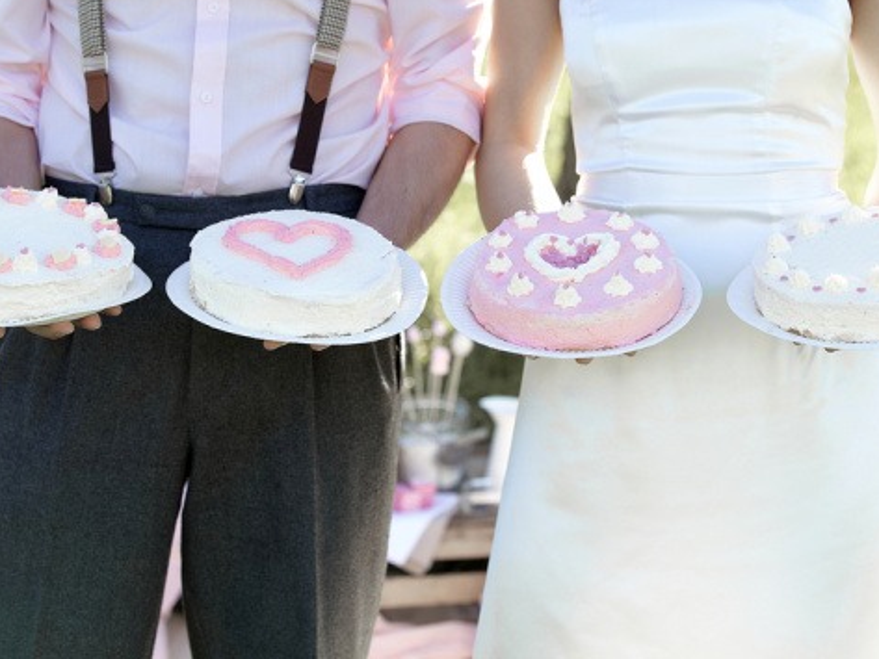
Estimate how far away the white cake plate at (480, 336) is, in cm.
227.5
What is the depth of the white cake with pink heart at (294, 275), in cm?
215.6
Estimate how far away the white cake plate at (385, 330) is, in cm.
217.4
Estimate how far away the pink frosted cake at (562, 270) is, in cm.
224.2
